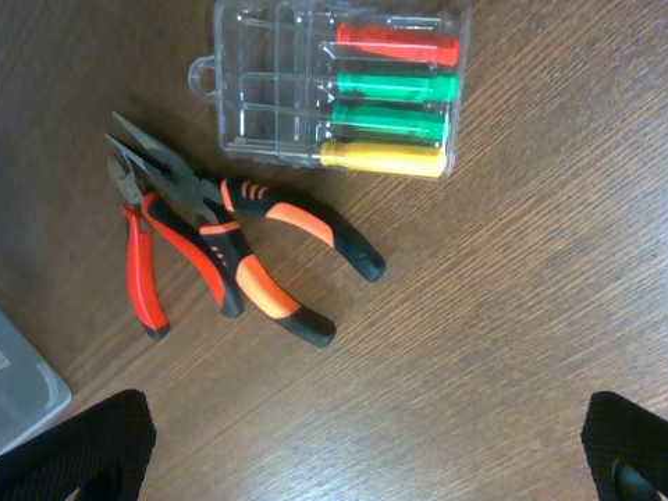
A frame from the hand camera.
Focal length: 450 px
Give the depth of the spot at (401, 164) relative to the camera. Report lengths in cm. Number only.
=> 19.0
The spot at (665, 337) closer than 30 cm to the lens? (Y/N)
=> Y
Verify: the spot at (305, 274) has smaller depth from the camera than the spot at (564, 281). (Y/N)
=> N
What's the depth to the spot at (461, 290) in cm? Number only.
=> 21.9
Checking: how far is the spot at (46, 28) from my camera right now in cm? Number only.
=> 25.8
